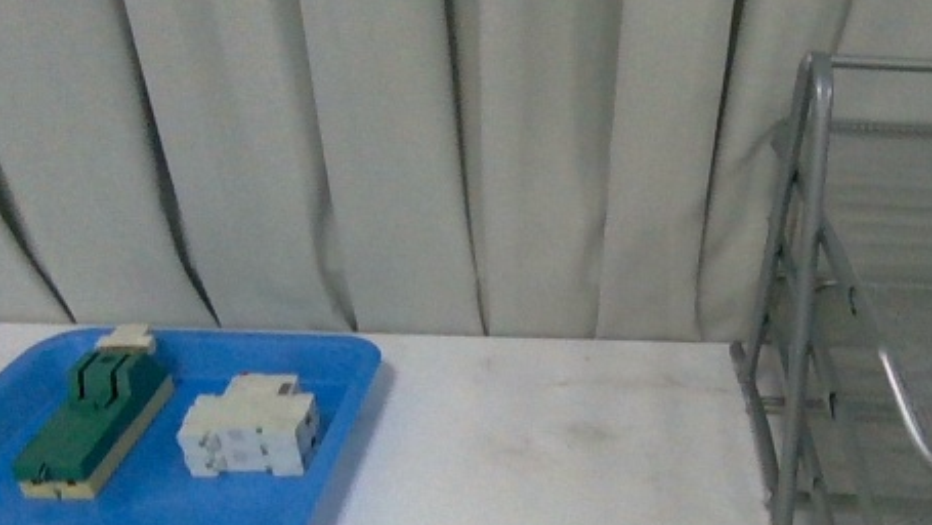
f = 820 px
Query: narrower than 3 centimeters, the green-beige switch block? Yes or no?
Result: No
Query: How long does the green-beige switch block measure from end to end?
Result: 12.8 centimeters
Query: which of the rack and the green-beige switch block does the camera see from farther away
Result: The green-beige switch block
